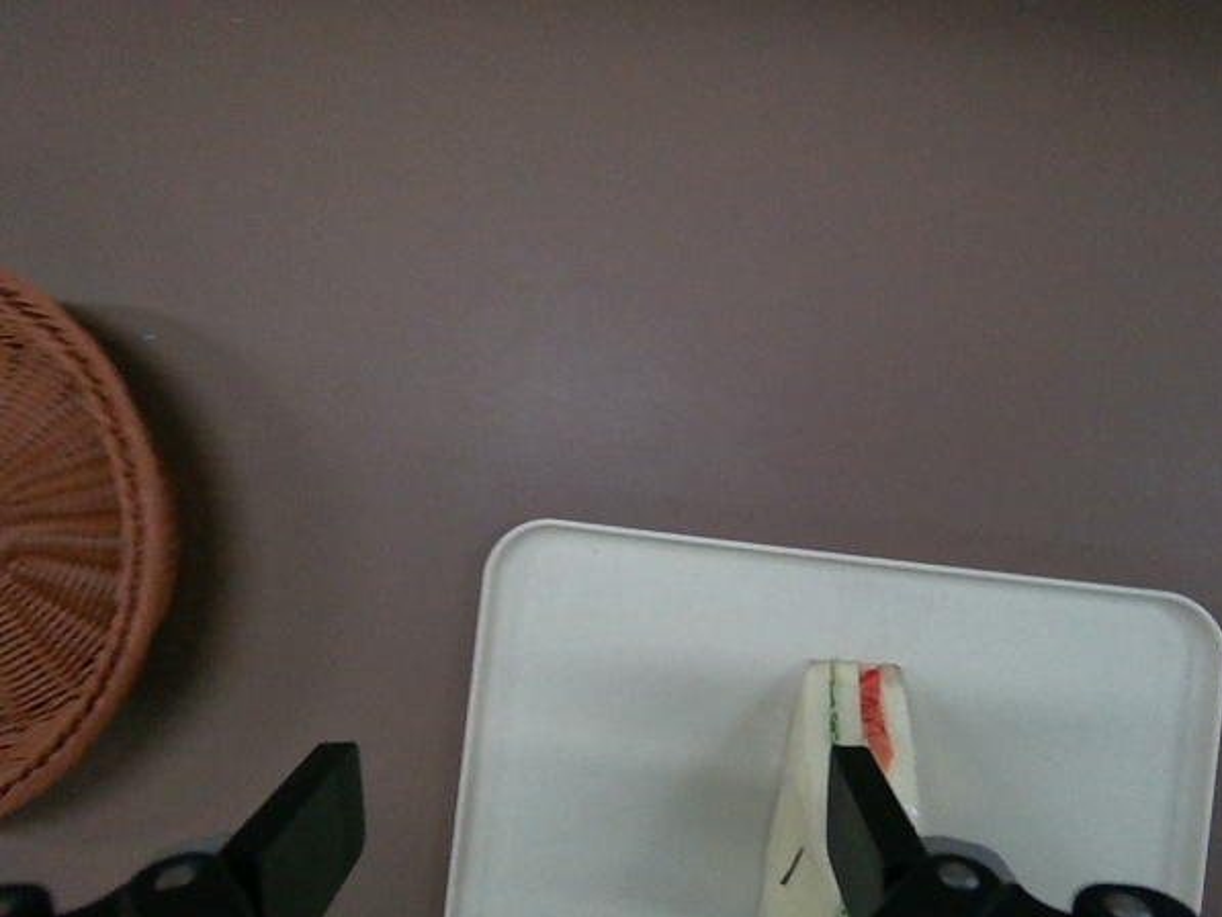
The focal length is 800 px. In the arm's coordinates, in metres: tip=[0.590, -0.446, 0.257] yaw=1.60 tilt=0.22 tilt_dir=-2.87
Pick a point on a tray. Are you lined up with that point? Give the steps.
Tray: pixel (639, 660)
Going straight down, the gripper lands at: (662, 627)
Gap right in the picture ≈ -0.012 m
Gap up in the picture ≈ -0.018 m
Picture right, in the arm's axes = (cos(yaw), sin(yaw)) = (cos(1.60), sin(1.60)) = (-0.029, 1.000)
Picture up, in the arm's axes = (-sin(yaw), cos(yaw)) = (-1.000, -0.029)
Move = gap right × picture right + gap up × picture up = -0.012 × (-0.029, 1.000) + (-0.018) × (-1.000, -0.029) = (0.018, -0.011) m
Goal = tip + move = (0.590, -0.446) + (0.018, -0.011) = (0.608, -0.457) m
Distance to move = √(0.018² + (-0.011)²) = 0.021 m
Lined up (within 0.02 m)? 0.021 ≥ 0.02, so no
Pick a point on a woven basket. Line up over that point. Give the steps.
Woven basket: pixel (89, 547)
Going straight down, the gripper lands at: (662, 627)
Gap right in the picture ≈ -0.304 m
Gap up in the picture ≈ 0.044 m
Picture right, in the arm's axes = (cos(yaw), sin(yaw)) = (cos(1.60), sin(1.60)) = (-0.029, 1.000)
Picture up, in the arm's axes = (-sin(yaw), cos(yaw)) = (-1.000, -0.029)
Move = gap right × picture right + gap up × picture up = -0.304 × (-0.029, 1.000) + 0.044 × (-1.000, -0.029) = (-0.035, -0.305) m
Goal = tip + move = (0.590, -0.446) + (-0.035, -0.305) = (0.555, -0.751) m
Distance to move = √((-0.035)² + (-0.305)²) = 0.307 m
Lined up before moving (within 0.02 m)? 0.307 ≥ 0.02, so no
